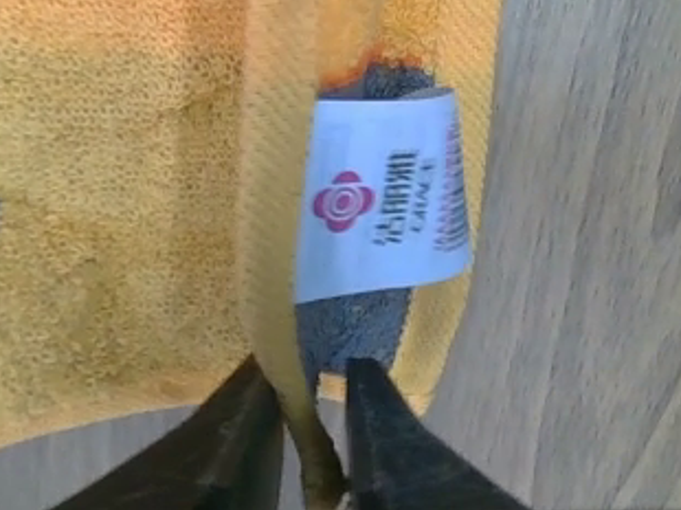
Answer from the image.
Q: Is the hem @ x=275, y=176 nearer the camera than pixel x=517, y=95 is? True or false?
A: true
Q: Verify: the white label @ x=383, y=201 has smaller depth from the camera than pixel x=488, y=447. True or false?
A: true
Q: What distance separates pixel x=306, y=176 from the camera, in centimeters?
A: Roughly 13.0cm from the viewpoint.
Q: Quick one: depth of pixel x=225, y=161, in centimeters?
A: That's 14.5cm.
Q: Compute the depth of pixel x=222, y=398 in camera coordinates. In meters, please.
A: Around 0.118m.
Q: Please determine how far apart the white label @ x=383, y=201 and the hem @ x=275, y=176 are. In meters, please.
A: They're about 0.018m apart.
